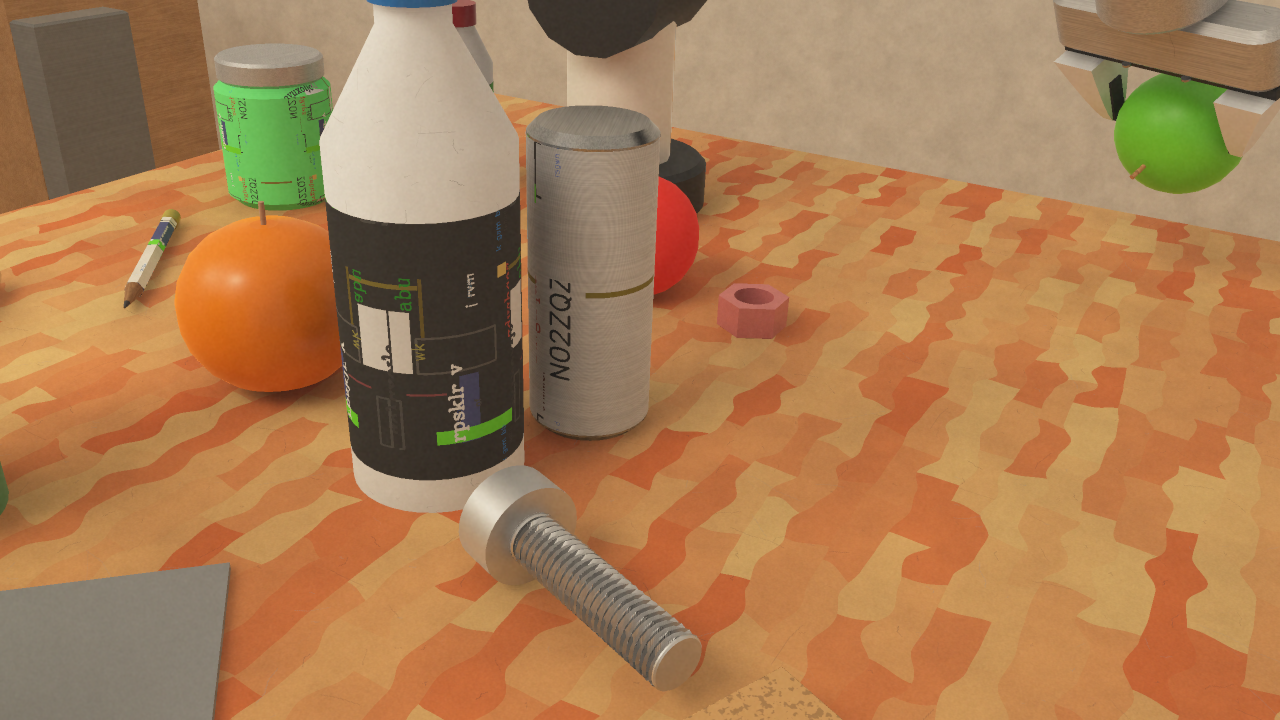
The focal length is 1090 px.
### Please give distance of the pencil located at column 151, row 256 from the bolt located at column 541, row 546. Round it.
37 centimeters

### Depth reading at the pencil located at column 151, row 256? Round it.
61 centimeters

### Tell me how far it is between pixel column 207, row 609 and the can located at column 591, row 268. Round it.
18 centimeters

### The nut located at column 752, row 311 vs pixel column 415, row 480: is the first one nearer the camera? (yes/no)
No

